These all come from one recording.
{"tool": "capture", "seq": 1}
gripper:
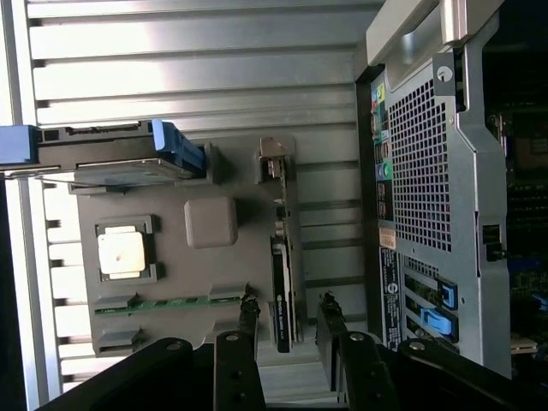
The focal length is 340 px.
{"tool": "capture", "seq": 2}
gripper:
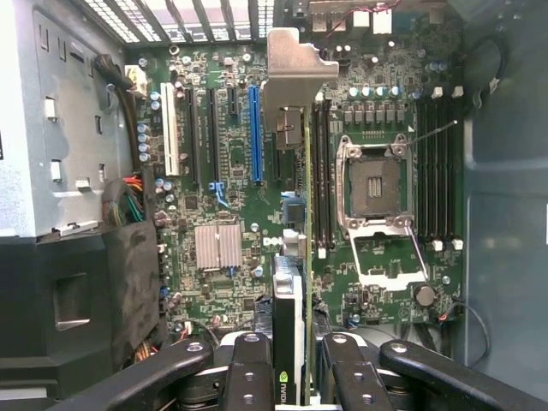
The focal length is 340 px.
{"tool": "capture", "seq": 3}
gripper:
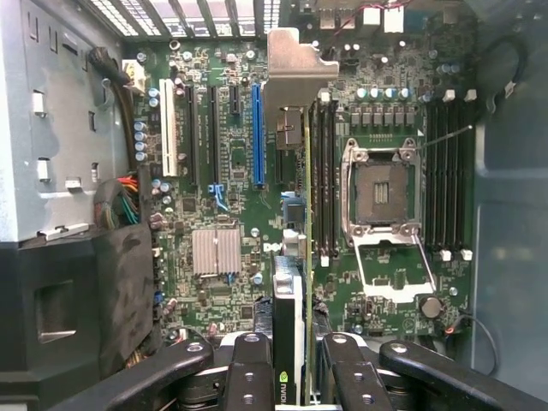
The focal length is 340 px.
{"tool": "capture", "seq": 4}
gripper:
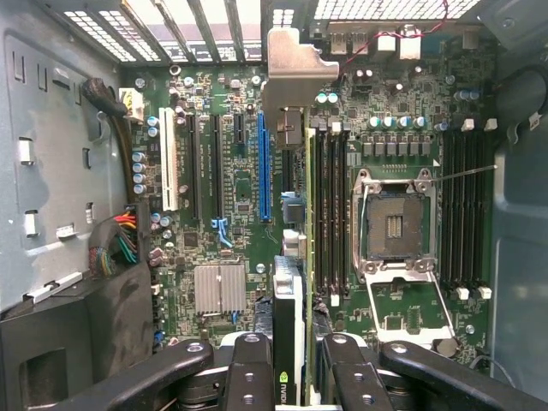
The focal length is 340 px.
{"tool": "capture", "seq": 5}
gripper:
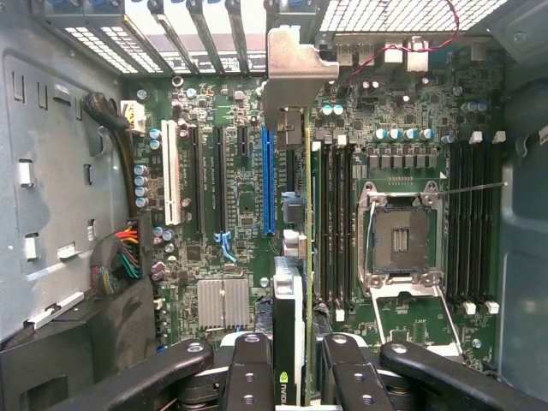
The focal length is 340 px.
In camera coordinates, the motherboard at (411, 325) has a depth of 0.31 meters.
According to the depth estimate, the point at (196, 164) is 0.29 meters from the camera.
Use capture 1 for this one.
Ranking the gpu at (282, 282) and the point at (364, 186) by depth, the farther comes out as the point at (364, 186).
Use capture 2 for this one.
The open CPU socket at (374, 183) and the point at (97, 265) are 0.25 meters apart.
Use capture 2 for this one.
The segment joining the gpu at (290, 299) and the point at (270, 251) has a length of 0.22 meters.
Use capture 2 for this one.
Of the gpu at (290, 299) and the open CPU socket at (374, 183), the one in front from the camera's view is the gpu.
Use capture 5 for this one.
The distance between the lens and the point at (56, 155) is 0.20 meters.
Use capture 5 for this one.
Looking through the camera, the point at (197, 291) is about 0.29 meters away.
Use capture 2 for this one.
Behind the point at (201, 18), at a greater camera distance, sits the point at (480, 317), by 0.05 meters.
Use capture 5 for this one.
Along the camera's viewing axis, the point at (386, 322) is 0.31 meters out.
